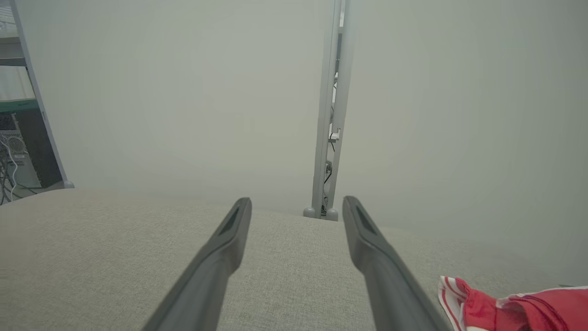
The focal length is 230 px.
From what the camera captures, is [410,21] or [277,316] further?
[410,21]

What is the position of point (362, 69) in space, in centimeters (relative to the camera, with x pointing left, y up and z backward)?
(-18.4, 25.3, -59.2)

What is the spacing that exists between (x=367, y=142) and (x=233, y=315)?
541 millimetres

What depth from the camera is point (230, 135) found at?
2.284 feet

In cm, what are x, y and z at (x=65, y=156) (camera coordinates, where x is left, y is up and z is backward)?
(84.8, 3.5, -80.9)

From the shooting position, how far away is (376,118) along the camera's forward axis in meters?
0.618

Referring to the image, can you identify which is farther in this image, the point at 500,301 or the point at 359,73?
the point at 359,73

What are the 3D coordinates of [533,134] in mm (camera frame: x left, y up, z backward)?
(-599, 76, -536)

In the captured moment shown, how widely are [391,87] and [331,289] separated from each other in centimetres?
52.1

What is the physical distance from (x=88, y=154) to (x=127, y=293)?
78.9 centimetres

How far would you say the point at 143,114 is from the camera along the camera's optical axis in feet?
2.345

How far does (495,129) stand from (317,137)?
0.454 m

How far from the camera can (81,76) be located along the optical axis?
27.33 inches

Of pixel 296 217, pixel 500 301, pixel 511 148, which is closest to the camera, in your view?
pixel 500 301

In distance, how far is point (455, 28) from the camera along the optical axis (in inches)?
20.43

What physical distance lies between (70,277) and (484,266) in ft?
1.871

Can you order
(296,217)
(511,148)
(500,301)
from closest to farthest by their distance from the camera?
(500,301) → (296,217) → (511,148)

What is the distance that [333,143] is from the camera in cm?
66.4

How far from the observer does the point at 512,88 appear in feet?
1.715

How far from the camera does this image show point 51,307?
233 mm

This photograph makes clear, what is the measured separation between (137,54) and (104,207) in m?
0.461

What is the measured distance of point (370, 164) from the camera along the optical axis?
65.8 centimetres

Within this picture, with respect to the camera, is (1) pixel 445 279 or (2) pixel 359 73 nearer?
(1) pixel 445 279
